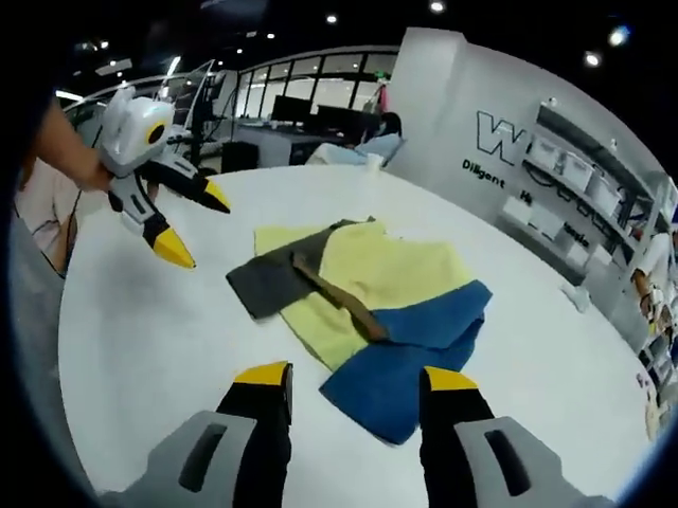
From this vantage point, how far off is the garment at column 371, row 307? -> 0.25 meters.
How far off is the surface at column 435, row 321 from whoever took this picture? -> 0.24 meters.
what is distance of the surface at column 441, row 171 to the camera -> 2.28 meters.
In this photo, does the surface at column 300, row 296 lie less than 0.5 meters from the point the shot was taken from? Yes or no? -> Yes.
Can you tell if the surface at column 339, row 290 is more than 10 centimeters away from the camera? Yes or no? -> Yes.
